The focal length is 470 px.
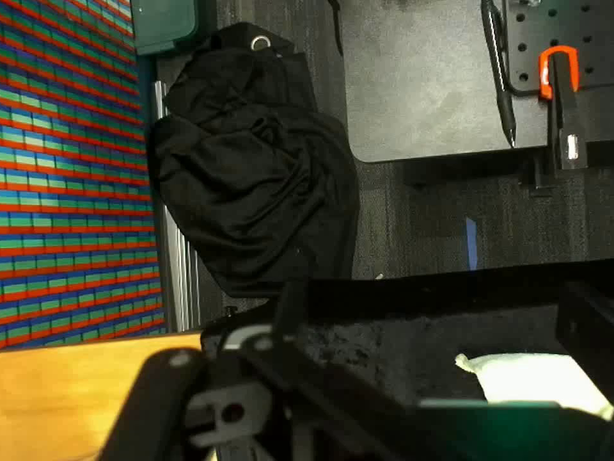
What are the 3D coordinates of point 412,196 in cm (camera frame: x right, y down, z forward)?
(29.2, -9.3, 127.8)

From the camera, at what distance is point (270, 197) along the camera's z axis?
1.345 m

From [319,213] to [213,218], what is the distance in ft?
0.979

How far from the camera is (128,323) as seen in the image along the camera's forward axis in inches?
46.26

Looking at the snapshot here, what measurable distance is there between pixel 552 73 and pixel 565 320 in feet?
0.999

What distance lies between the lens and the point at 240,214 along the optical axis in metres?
1.348

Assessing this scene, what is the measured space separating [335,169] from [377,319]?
971 millimetres

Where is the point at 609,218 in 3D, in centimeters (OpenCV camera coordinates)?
(75.8, -3.1, 111.7)

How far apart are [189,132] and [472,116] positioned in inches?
42.97

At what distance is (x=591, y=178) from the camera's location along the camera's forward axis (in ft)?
3.698

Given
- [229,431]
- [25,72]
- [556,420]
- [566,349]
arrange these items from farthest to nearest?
[25,72] → [566,349] → [229,431] → [556,420]

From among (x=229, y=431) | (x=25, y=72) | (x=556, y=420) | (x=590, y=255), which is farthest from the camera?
(x=590, y=255)

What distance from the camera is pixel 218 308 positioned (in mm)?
1453

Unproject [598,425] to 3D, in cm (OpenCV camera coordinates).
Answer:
(5.5, 3.7, 8.4)

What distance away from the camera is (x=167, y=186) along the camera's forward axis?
1.384 meters

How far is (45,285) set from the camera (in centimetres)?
95.3

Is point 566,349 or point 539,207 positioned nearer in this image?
point 566,349

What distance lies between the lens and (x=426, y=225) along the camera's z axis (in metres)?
1.266

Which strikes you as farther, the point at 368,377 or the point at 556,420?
the point at 368,377

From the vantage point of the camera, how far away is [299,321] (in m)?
0.130

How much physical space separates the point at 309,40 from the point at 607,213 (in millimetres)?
961

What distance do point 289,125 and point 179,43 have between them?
37.0 centimetres

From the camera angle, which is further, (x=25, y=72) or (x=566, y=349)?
(x=25, y=72)
